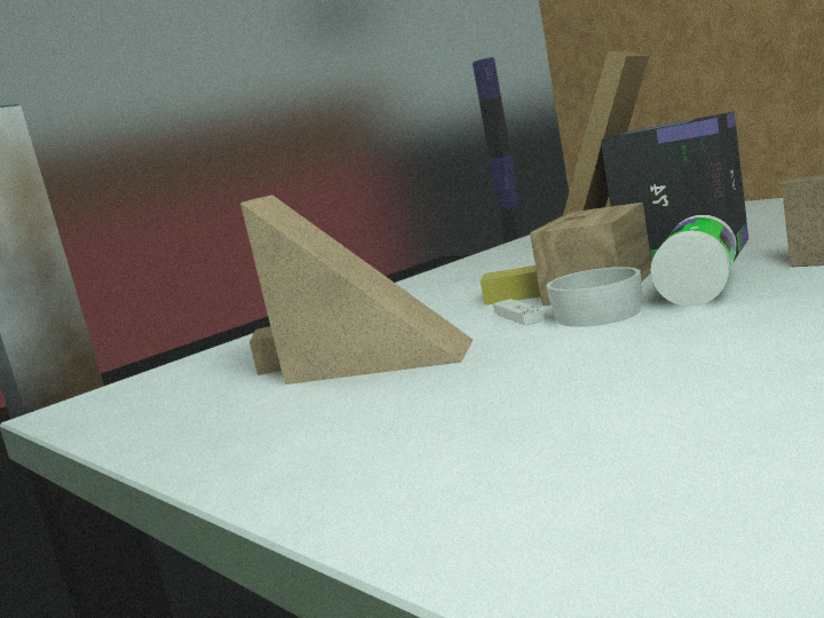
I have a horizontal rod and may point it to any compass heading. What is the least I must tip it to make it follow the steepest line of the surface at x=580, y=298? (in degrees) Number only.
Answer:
87
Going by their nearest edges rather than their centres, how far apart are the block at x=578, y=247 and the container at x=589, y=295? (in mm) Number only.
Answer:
4
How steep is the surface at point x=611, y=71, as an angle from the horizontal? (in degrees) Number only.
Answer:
90
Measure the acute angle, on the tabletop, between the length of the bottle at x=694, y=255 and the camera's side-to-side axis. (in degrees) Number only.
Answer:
64
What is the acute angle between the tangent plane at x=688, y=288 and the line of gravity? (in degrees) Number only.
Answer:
0
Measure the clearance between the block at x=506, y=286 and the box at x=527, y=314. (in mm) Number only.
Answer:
31
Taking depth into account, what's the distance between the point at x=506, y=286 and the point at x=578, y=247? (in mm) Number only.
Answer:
82
